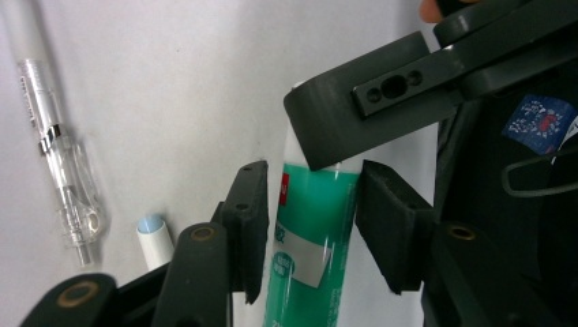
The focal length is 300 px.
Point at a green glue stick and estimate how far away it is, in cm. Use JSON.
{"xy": [315, 210], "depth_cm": 8.6}
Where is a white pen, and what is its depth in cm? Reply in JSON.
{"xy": [79, 207], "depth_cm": 13.8}
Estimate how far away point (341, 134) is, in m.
0.082
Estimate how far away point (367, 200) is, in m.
0.090
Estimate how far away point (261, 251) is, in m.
0.079
